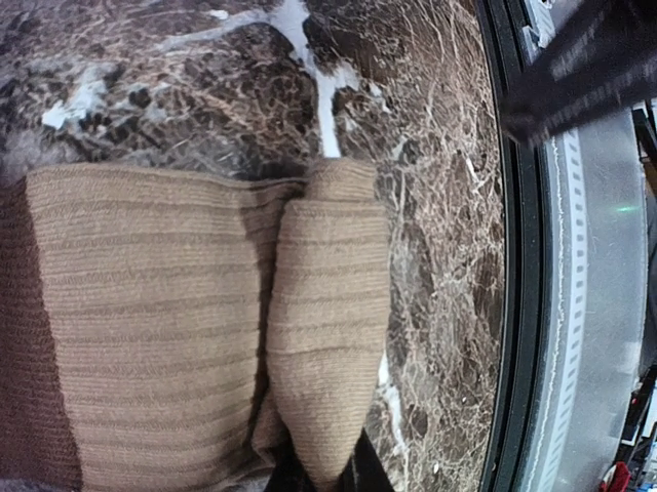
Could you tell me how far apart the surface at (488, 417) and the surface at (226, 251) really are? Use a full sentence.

The surface at (488, 417) and the surface at (226, 251) are 15.2 centimetres apart.

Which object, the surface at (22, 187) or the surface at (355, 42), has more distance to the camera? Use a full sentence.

Of the surface at (22, 187) and the surface at (355, 42), the one farther from the camera is the surface at (355, 42).

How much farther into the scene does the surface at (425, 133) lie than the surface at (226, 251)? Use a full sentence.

Along the viewing axis, the surface at (425, 133) lies beyond the surface at (226, 251) by 4.4 centimetres.

